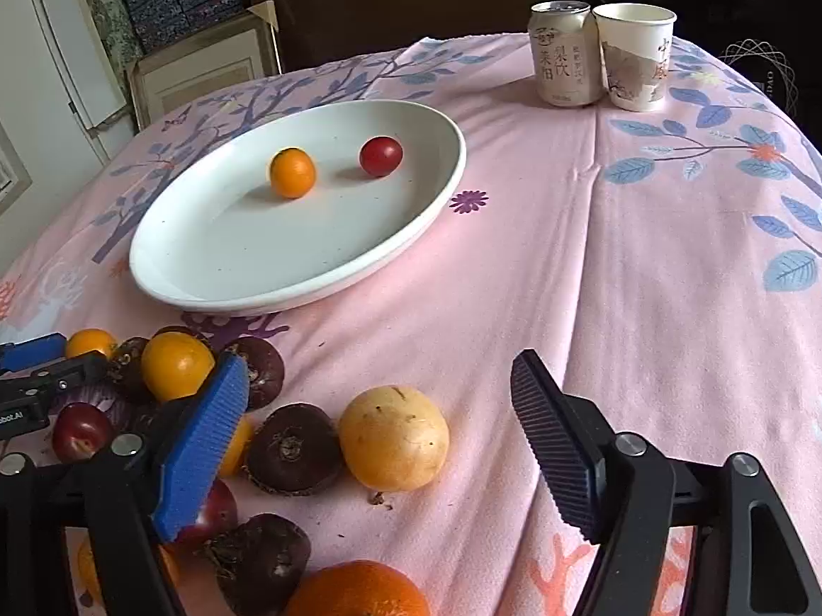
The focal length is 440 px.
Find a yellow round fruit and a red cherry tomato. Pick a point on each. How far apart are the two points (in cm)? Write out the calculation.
Yellow round fruit: at (393, 438), depth ~ 14.3 cm
Red cherry tomato: at (380, 155), depth ~ 32.3 cm
Offset in the image plane ~ 13.5 cm
Depth offset = 32.3 - 14.3 = 18.0 cm
Total distance = sqrt(offset in the image plane**2 + depth offset**2) = sqrt(13.5**2 + 18.0**2) = 22.5 cm
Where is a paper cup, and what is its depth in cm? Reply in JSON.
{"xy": [635, 56], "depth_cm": 28.3}
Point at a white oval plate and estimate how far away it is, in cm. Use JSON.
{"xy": [209, 258], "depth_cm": 30.5}
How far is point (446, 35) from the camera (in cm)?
107.3
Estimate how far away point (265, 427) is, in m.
0.172
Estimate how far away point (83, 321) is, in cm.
30.2
